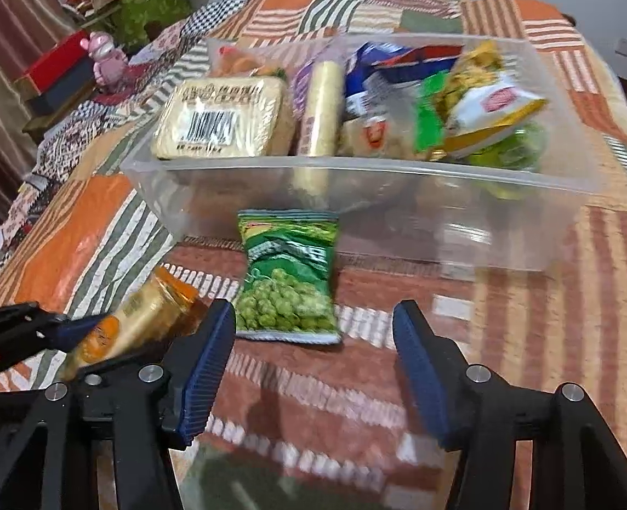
Which is the more distant of the spot at (164,226) and the spot at (542,266)? -> the spot at (164,226)
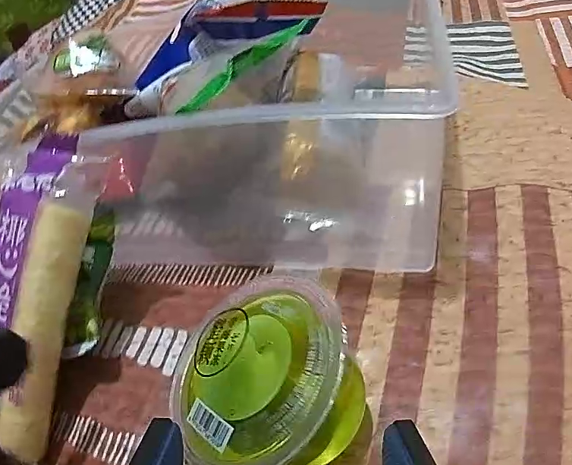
Which is the more distant of the spot at (275,457) and the spot at (50,463)? -> the spot at (50,463)
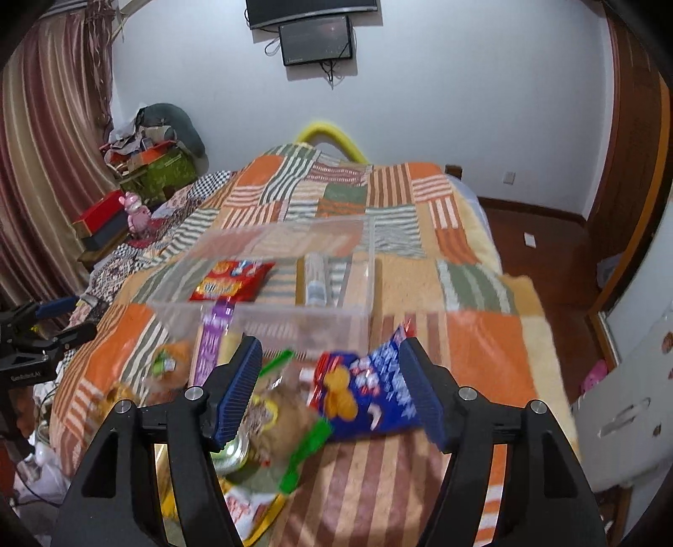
Which is the more distant of the spot at (372,80) and the spot at (340,421)? -> the spot at (372,80)
